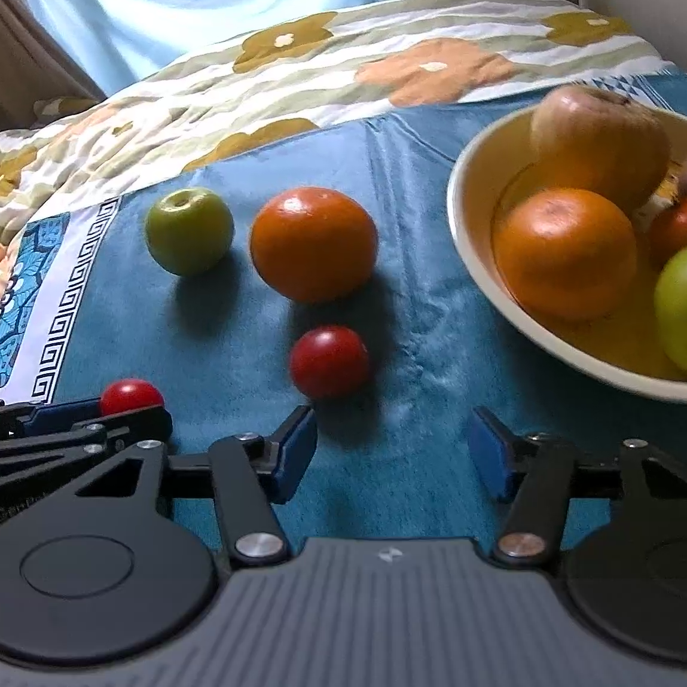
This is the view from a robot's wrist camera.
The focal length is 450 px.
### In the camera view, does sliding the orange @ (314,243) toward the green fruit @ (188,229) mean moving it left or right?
left

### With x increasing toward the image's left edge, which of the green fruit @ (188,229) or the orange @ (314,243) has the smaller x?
the orange

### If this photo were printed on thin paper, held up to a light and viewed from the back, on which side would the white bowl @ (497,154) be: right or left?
left

